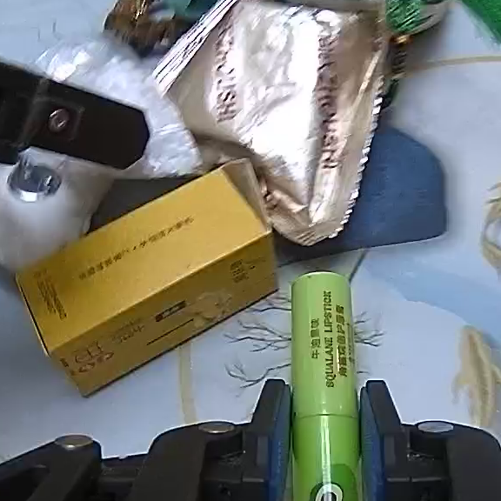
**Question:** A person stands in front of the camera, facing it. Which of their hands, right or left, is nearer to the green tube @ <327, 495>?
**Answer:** Left

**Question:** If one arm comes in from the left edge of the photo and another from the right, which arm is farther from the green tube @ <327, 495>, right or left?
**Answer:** Left

